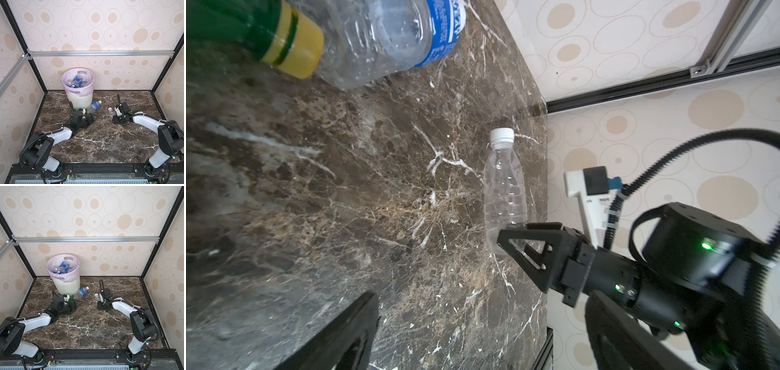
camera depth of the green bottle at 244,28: 0.090 meters
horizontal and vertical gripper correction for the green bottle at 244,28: 0.101 meters left / 0.104 meters up
